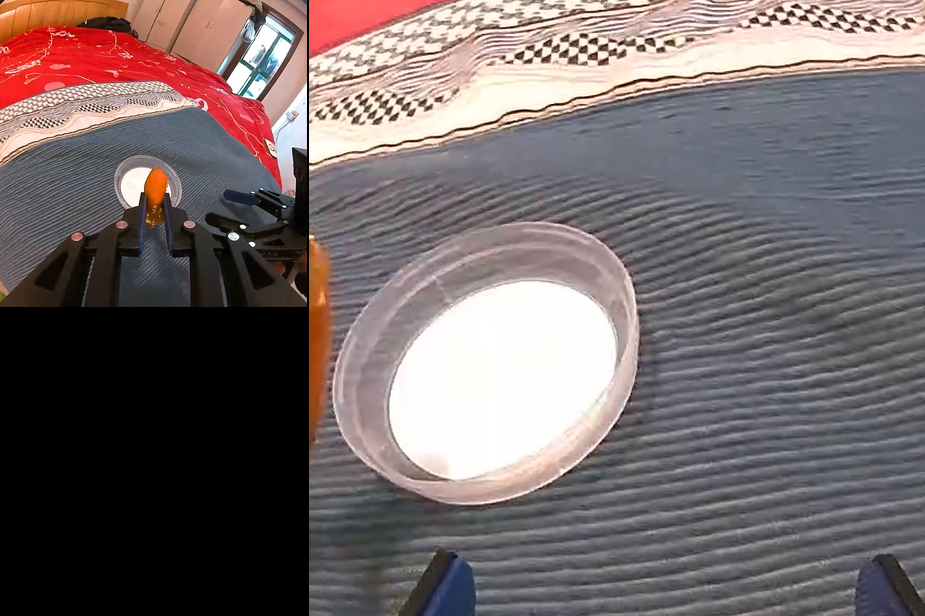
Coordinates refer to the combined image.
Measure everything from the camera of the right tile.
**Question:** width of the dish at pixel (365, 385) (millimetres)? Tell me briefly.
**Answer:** roughly 95 mm

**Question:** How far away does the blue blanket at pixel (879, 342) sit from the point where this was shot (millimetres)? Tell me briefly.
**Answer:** Close to 176 mm.

